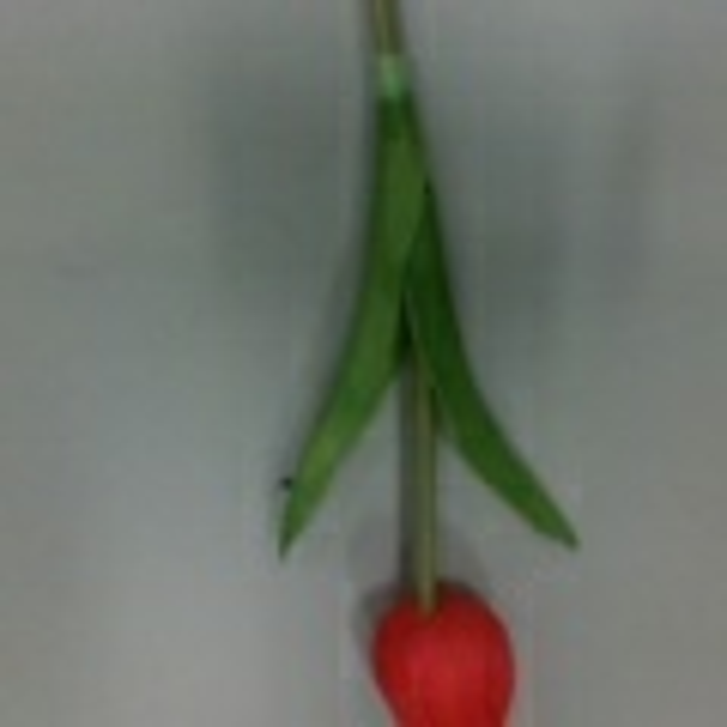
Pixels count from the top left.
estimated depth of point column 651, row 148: 20.3 cm
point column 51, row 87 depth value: 19.7 cm
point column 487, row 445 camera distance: 22.1 cm
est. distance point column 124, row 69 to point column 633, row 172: 11.2 cm
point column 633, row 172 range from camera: 20.5 cm
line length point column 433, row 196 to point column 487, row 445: 6.1 cm
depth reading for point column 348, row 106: 19.9 cm
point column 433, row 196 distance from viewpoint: 19.9 cm
